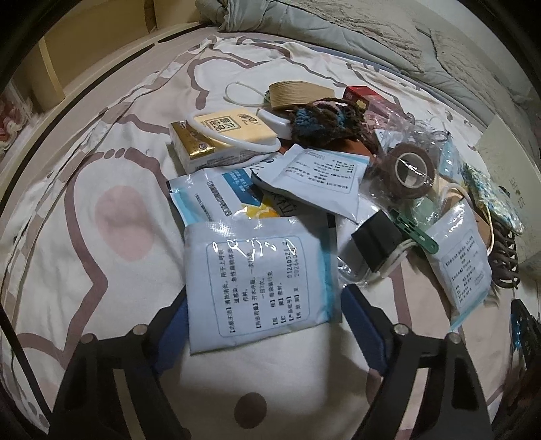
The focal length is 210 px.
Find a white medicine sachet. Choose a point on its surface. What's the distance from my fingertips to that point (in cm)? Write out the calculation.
Where the fingertips would meet: at (268, 286), depth ≈ 13.1 cm
White medicine sachet: at (258, 284), depth ≈ 10.2 cm
Ahead = object depth - fingertip depth = 10.2 - 13.1 = -2.9 cm
Right of the fingertips ≈ -0.5 cm
Down from the fingertips ≈ -0.9 cm
Total distance = √(ahead² + right² + down²) = √((-2.9)² + (-0.5)² + (-0.9)²) = 3.1 cm
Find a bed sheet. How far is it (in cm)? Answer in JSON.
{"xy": [112, 216], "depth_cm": 11.8}
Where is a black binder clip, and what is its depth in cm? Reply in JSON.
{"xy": [375, 237], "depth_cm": 10.2}
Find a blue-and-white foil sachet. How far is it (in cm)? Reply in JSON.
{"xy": [210, 196], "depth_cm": 12.1}
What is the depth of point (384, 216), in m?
0.105
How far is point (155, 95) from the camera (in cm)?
17.5
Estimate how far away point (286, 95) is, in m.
0.158
